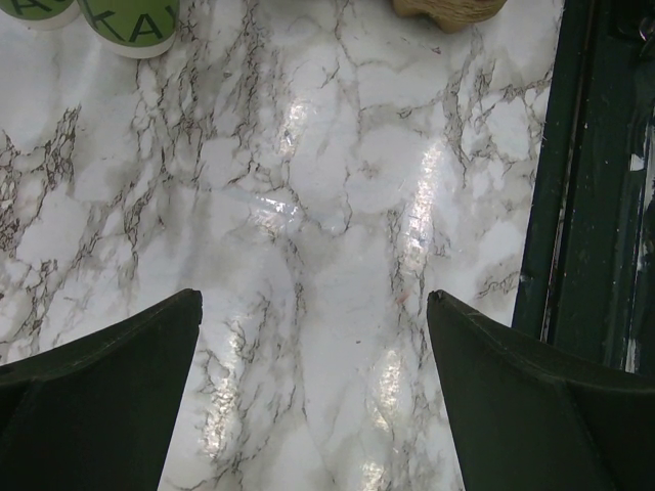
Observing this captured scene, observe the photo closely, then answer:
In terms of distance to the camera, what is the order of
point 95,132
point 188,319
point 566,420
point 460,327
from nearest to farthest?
1. point 566,420
2. point 460,327
3. point 188,319
4. point 95,132

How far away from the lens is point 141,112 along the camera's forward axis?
0.318 m

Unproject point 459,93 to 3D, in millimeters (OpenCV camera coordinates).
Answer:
(113, -137, 348)

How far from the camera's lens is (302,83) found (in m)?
0.336

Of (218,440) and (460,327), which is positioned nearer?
(460,327)

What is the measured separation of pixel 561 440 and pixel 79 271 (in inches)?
12.62

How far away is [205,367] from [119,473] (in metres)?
0.207

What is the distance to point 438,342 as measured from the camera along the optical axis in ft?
0.453

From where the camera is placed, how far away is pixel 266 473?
11.20 inches

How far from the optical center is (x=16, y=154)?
30.3 cm

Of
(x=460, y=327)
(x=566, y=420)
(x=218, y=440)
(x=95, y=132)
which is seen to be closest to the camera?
(x=566, y=420)

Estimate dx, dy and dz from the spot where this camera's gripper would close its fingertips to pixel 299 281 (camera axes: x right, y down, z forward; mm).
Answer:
(-17, 5, 160)

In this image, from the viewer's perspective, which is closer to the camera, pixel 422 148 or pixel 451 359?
pixel 451 359

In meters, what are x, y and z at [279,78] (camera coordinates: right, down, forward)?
(-0.042, -0.144, 0.334)

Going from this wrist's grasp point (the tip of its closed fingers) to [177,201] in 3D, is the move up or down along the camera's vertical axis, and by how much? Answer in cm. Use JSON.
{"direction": "up", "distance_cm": 5.7}

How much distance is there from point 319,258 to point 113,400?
0.751ft

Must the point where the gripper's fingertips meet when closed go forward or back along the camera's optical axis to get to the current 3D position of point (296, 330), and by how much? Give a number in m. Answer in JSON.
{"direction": "forward", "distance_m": 0.153}

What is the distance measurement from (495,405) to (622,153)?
367 millimetres

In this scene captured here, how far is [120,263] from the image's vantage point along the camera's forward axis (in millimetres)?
298

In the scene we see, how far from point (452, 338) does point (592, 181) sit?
0.309m

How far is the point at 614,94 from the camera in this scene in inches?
14.32

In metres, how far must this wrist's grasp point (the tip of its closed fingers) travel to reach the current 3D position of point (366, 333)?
0.168

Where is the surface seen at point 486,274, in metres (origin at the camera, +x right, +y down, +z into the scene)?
(0.127, 0.020, 0.324)

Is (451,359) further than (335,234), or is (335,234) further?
(335,234)

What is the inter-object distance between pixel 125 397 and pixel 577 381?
0.097 metres

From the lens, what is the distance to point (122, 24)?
27.1 centimetres

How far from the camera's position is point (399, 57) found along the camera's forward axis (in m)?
0.348
